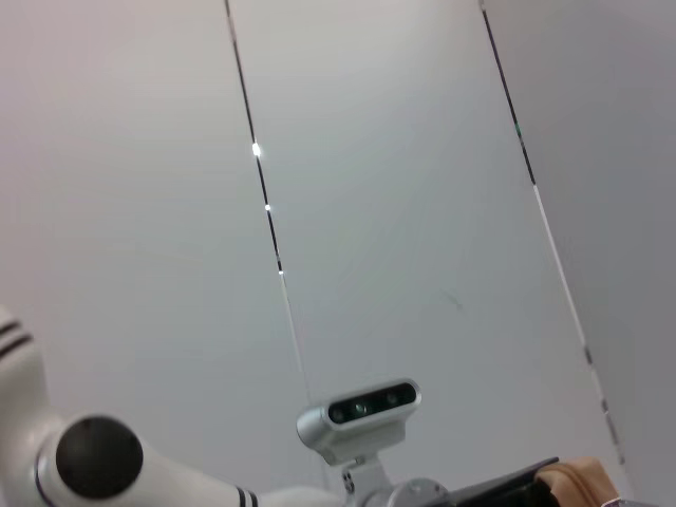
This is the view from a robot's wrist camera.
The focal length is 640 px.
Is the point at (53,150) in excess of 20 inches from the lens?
Yes.
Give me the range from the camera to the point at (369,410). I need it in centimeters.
43.1 centimeters.
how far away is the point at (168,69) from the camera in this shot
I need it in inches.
37.2 inches.
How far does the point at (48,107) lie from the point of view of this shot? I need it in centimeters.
90.9 centimeters.
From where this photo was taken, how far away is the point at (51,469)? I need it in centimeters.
42.4 centimeters.
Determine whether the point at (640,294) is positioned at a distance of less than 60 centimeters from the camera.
No.
